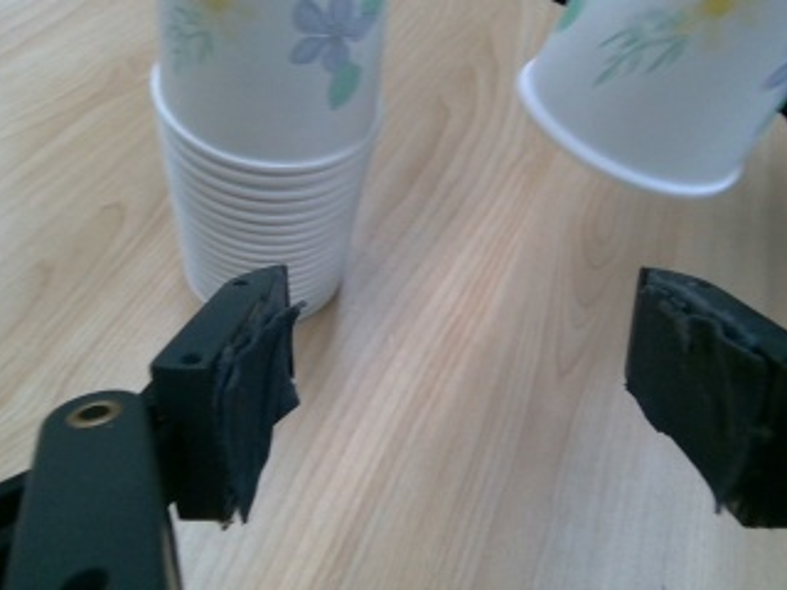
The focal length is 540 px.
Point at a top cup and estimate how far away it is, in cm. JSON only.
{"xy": [269, 72], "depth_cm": 13.5}
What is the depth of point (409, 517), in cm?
20.3
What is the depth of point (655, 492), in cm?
23.1
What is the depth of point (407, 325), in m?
0.249
